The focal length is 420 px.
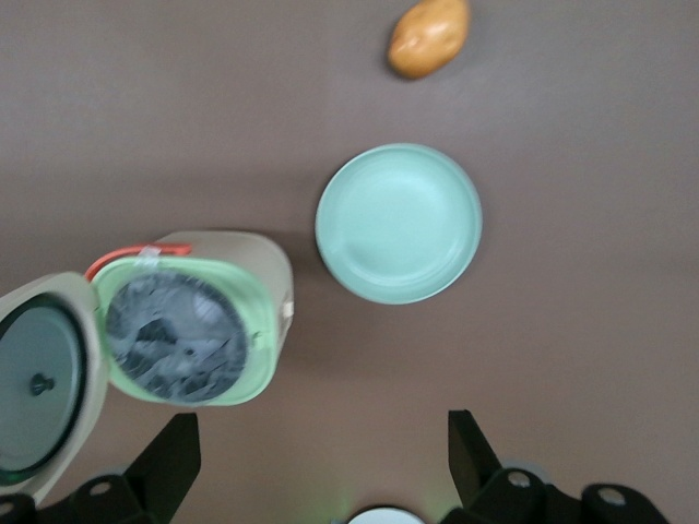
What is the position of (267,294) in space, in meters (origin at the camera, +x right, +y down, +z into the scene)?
(-0.085, 0.031, 0.413)

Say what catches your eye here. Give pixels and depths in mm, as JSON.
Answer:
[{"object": "cooker", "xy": [235, 263], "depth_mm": 407}, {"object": "orange-brown potato", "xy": [430, 36], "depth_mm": 429}]

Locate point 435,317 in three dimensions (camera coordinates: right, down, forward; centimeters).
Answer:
(11.0, 7.4, 57.3)

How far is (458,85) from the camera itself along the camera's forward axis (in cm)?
48.5

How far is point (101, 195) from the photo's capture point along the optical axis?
54.2 centimetres

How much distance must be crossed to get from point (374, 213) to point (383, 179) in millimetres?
44

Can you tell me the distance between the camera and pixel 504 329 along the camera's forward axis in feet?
1.884

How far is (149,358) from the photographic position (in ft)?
1.320

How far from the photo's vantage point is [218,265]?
39.5 centimetres

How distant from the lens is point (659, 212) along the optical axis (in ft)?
1.697

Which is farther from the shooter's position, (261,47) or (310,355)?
(310,355)

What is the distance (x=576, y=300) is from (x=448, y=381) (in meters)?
0.205

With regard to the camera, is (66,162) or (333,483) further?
(333,483)

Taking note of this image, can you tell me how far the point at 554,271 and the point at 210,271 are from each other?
424 millimetres

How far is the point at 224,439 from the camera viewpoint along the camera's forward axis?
2.139ft

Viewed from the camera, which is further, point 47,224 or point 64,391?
point 47,224

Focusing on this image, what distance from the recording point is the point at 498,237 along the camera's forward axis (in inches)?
21.11

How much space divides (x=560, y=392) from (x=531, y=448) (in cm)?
10.3
